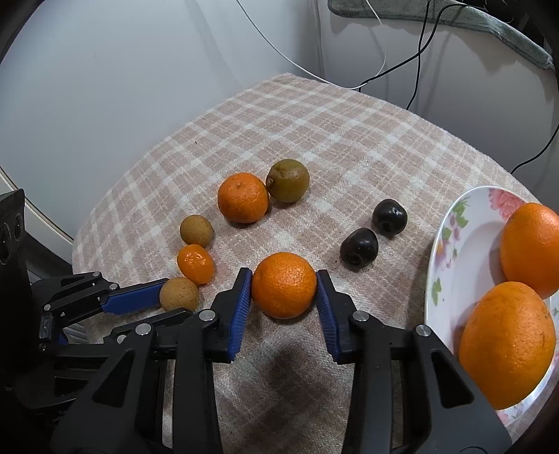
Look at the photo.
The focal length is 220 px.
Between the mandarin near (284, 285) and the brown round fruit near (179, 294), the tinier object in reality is the brown round fruit.
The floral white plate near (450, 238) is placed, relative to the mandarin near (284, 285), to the right in this shot.
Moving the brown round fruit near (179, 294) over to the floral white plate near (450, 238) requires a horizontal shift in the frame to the right.
